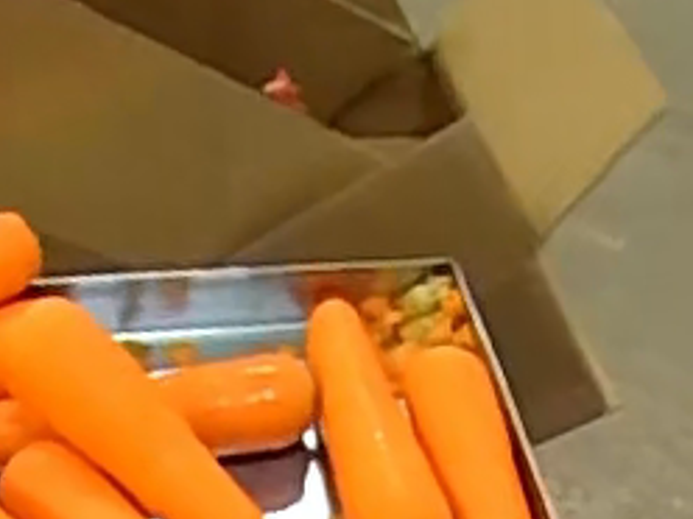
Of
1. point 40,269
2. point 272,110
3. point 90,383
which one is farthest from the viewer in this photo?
point 272,110

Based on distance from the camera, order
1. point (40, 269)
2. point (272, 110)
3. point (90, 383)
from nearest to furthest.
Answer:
point (90, 383)
point (40, 269)
point (272, 110)

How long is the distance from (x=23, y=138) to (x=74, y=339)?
0.943 feet

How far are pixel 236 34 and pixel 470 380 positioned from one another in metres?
0.461

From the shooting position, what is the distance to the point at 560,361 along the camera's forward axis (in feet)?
3.592

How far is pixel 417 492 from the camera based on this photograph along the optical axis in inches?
27.25

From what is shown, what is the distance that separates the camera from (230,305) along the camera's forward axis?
32.02 inches

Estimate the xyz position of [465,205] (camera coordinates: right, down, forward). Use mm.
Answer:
(73, -33, 990)

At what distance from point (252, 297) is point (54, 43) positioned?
0.192m

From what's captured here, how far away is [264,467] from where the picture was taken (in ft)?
2.396

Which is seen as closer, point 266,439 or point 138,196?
point 266,439

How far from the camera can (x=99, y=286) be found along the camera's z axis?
0.781 metres

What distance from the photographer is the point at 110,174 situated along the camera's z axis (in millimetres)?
998

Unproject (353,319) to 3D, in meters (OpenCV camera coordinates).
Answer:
(0.003, 0.031, 0.811)

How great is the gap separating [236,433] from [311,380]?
0.055 meters

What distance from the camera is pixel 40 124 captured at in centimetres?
94.9

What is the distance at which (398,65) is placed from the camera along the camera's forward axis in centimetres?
120.5

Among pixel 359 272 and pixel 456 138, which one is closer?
pixel 359 272

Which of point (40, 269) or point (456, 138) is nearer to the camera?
point (40, 269)

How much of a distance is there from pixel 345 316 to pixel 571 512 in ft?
4.194

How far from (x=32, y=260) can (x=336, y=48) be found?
1.516ft

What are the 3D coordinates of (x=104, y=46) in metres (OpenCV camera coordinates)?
(-0.135, -0.119, 0.883)

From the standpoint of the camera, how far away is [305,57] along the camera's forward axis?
46.08 inches
